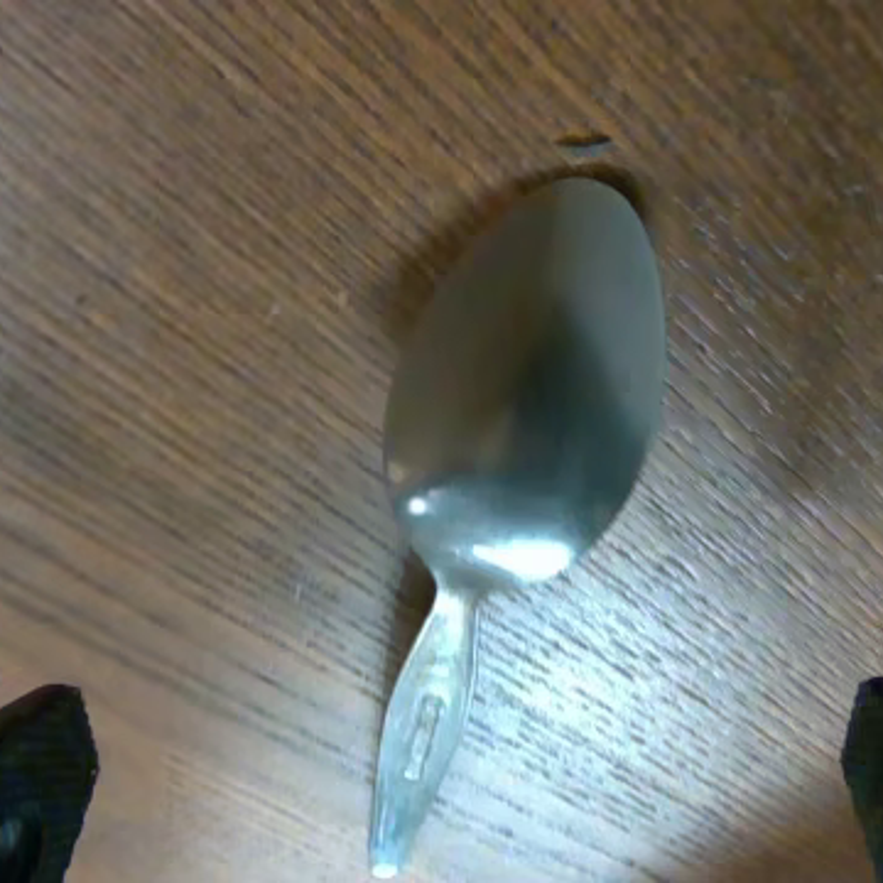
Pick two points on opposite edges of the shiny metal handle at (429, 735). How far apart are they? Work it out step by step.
Physical span ≈ 1.1 cm
Edges: (386, 725), (457, 742)
Apparent span = √((457 - 386)² + (742 - 725)²) = 73 px
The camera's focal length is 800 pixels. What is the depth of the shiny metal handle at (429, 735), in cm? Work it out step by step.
Depth = focal length · physical span / apparent span = 800 · 1.1 / 73 = 12.1 cm
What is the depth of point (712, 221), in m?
0.085
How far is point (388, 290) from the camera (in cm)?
9.0
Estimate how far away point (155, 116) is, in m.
0.080
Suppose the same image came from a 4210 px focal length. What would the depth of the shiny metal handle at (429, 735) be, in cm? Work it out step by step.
Depth = focal length · physical span / apparent span = 4210 · 1.1 / 73 = 63.4 cm
